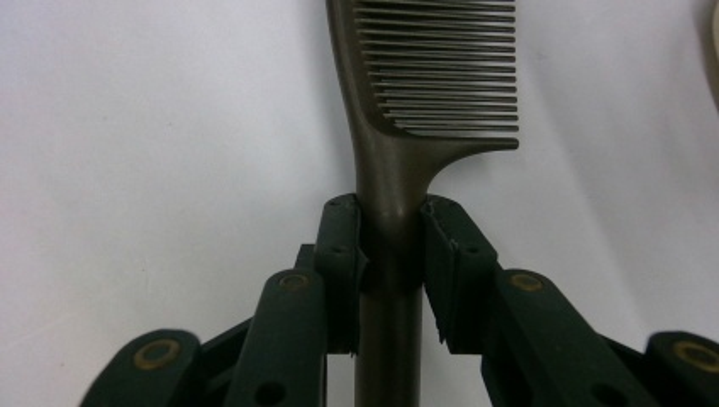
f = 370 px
Operator: What distance separates the point at 589,80 from the camera?
Robot: ~11.2cm.
Operator: What distance separates the point at 207,275 from the camera?
Robot: ~11.7cm.
Operator: What distance separates the point at 345,119 from the camera?
Robot: ~11.2cm.
Operator: What distance separates the point at 66,373 from the camera?
Robot: ~12.0cm.
Operator: What distance separates the point at 36,95 from the camera?
Robot: ~10.9cm.
Operator: What distance separates the point at 453,248 from the camera?
Robot: ~6.8cm.
